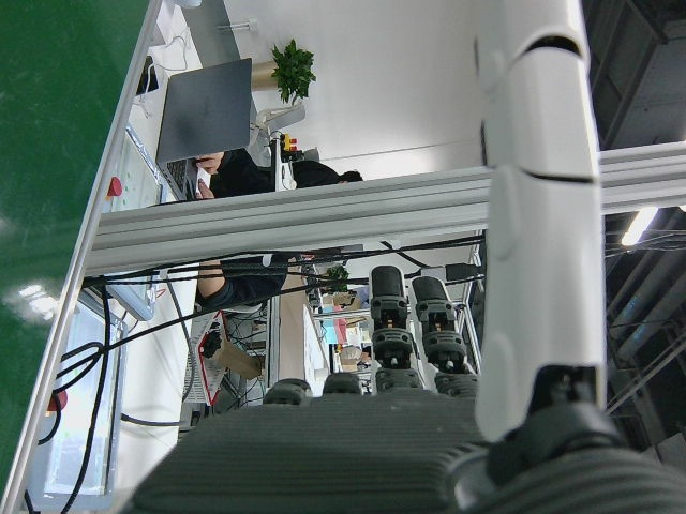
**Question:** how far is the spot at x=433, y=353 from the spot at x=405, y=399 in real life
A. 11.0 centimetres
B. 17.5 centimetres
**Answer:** A. 11.0 centimetres

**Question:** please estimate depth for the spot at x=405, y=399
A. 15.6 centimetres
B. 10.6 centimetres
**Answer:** B. 10.6 centimetres

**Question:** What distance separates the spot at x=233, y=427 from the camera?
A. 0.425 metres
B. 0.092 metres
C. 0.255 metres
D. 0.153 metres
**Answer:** B. 0.092 metres

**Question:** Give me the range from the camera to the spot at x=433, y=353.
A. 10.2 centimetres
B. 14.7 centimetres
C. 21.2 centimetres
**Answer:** C. 21.2 centimetres

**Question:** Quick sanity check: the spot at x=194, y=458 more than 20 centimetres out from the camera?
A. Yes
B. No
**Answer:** B. No

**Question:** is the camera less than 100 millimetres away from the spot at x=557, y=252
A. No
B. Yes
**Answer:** B. Yes

